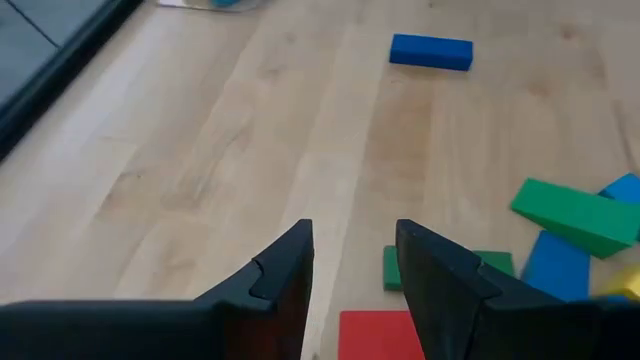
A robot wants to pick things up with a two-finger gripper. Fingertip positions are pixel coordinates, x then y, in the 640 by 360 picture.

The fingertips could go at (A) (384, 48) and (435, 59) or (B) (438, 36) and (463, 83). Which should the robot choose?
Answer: B

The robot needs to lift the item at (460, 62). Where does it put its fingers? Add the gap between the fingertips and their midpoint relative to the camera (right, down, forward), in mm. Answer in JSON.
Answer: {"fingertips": [[383, 50], [477, 62]], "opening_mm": 84, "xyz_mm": [98, -116, 296]}

